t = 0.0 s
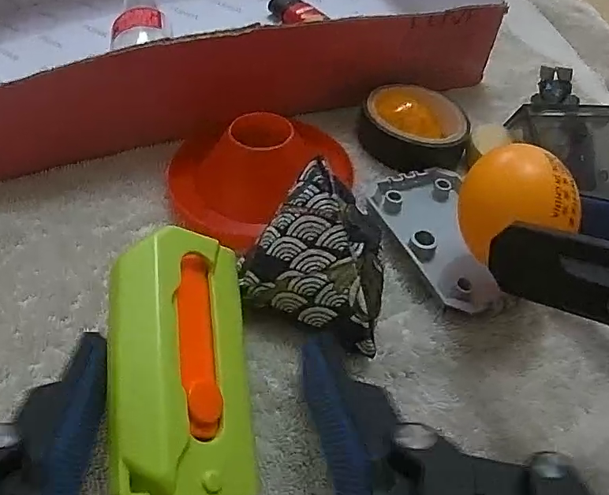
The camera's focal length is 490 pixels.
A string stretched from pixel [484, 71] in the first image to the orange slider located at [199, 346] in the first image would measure 8.6 inches.
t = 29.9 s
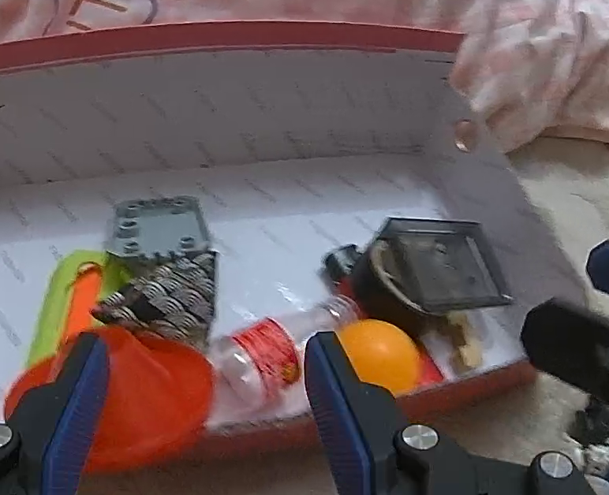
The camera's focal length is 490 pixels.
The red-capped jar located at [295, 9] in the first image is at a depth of 9.7 inches.
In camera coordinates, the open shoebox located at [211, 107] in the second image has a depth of 9.6 inches.
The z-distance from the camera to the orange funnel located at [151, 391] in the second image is 5.1 inches.
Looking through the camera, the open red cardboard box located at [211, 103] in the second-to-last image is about 7.4 inches away.
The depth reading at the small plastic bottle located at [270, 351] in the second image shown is 6.9 inches.
